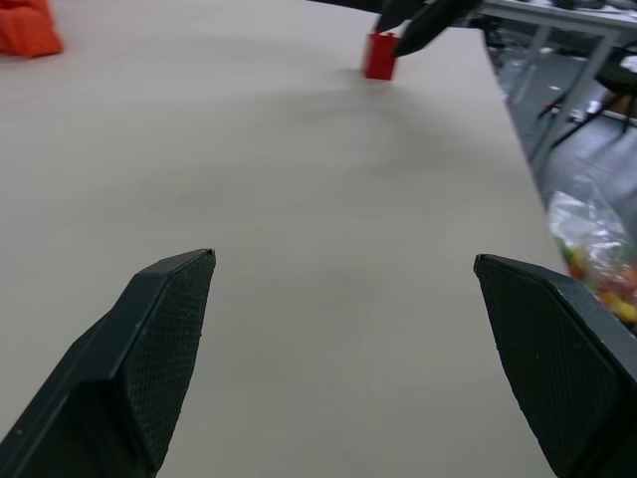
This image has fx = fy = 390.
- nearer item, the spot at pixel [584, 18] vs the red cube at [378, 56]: The red cube at [378, 56]
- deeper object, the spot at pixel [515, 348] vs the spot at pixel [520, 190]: The spot at pixel [520, 190]
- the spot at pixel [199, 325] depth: 0.090 m
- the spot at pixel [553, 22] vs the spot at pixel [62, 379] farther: The spot at pixel [553, 22]
